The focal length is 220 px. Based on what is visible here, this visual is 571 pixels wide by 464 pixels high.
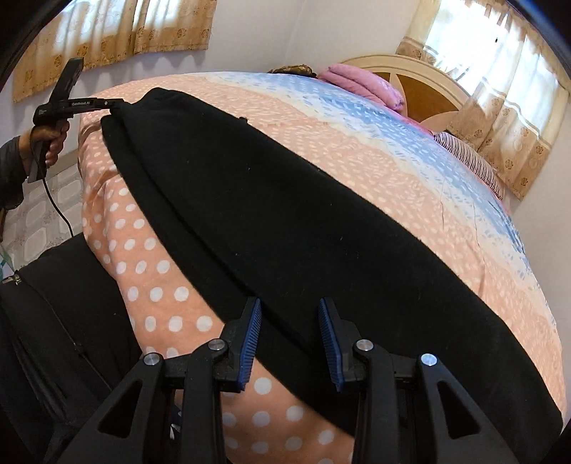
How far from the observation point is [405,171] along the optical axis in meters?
0.357

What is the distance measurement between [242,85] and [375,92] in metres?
1.084

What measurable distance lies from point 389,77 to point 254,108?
1688 mm

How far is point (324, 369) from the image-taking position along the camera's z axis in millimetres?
104

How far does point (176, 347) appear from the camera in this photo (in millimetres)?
98

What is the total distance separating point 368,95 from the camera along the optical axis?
1.144 metres

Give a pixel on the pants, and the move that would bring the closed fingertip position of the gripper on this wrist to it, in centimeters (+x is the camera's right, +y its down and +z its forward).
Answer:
[285, 199], offset (-0.3, -7.2, 3.5)

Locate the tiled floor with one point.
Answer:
(46, 211)

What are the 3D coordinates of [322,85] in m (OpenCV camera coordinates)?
(0.202, -0.920, 1.004)

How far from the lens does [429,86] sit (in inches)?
43.22

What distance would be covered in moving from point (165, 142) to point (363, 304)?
0.236 meters

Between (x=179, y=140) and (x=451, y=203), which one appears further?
(x=451, y=203)

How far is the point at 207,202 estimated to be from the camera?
6.05 inches

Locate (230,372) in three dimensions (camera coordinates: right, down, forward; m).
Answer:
(-0.020, 0.043, 0.064)

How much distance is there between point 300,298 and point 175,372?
80 millimetres

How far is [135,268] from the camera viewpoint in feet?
0.391

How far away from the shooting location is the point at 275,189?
16.8cm

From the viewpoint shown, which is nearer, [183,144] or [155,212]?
[155,212]

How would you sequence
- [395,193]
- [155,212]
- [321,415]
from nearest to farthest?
[321,415]
[155,212]
[395,193]
